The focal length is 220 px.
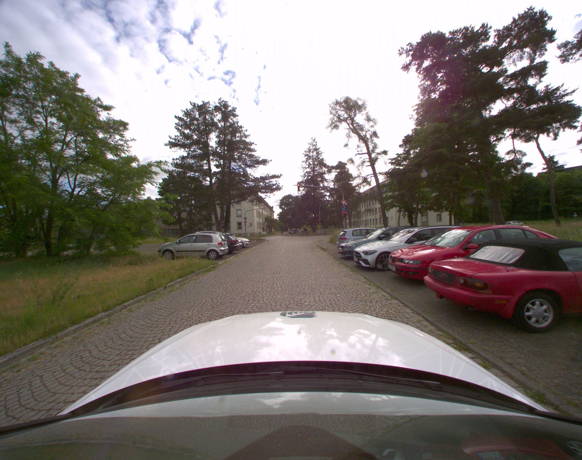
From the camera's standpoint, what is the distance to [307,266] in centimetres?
895

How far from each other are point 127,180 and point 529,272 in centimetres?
1341

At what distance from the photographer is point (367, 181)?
2986 centimetres

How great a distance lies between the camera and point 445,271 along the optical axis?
3788 millimetres

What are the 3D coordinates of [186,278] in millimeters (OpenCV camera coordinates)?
(-3792, 1719, 7595)

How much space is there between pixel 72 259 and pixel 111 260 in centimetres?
135

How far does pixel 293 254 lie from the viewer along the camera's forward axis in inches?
520

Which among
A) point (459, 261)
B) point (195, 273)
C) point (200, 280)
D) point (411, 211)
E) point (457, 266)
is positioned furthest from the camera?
point (411, 211)

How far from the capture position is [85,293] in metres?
5.64

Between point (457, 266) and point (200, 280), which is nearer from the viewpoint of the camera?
point (457, 266)

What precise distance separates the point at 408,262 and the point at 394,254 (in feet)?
2.15

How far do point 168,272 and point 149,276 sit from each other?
1.11 m

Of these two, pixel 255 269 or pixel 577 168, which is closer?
pixel 255 269

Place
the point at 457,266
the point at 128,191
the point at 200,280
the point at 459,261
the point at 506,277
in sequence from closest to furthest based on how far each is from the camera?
the point at 506,277
the point at 457,266
the point at 459,261
the point at 200,280
the point at 128,191

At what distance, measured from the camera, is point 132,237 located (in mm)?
10390

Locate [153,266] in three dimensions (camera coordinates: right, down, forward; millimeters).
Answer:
(-6443, 1697, 9898)

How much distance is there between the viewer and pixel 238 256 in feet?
46.2

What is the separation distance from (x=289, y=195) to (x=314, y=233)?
18863 mm

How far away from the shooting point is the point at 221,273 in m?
8.20

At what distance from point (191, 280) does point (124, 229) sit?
19.8 ft

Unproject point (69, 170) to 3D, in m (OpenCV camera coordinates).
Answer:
(-10.79, -2.74, 10.39)

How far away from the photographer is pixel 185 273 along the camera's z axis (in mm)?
7924

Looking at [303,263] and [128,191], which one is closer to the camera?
[303,263]
